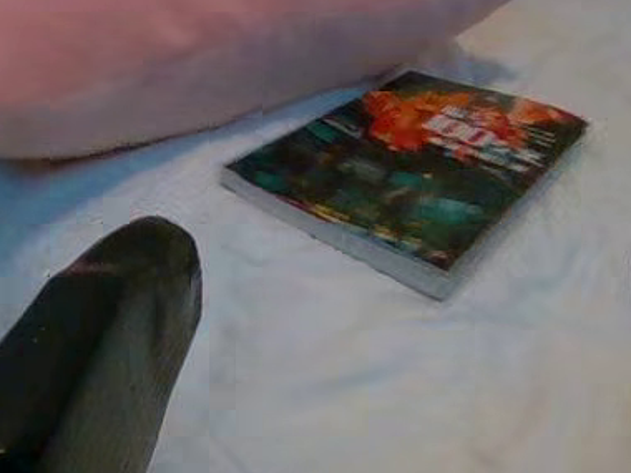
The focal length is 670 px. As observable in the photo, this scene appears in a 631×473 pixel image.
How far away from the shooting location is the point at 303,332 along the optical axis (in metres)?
0.332

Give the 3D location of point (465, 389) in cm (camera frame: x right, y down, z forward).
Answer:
(6.8, 6.9, 30.6)

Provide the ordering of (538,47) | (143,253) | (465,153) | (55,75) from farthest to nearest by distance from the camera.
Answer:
1. (538,47)
2. (465,153)
3. (55,75)
4. (143,253)

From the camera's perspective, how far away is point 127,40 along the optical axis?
1.163 feet

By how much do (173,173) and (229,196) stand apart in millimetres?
37

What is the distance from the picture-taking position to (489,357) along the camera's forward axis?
320 mm

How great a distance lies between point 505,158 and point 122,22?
0.242 metres

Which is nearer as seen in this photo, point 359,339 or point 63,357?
point 63,357

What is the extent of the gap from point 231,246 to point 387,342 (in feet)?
0.343

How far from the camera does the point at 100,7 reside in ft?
1.152

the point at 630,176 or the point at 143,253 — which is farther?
the point at 630,176

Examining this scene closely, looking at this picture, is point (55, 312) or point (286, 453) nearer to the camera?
point (55, 312)

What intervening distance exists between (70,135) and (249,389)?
0.513ft

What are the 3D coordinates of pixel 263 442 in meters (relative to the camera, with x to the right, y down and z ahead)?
(-0.022, 0.088, 0.298)

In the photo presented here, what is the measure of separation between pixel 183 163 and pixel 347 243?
0.119 meters

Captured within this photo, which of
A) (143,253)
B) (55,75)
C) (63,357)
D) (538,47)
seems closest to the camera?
(63,357)

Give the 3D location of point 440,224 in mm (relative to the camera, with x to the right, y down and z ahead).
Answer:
(68, -6, 366)

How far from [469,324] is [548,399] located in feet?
0.173

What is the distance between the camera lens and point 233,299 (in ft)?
1.148

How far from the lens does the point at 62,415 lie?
63mm

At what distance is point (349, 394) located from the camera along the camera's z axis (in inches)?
12.07

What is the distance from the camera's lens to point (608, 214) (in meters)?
0.414

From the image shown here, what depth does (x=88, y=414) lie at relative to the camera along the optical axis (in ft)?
0.222
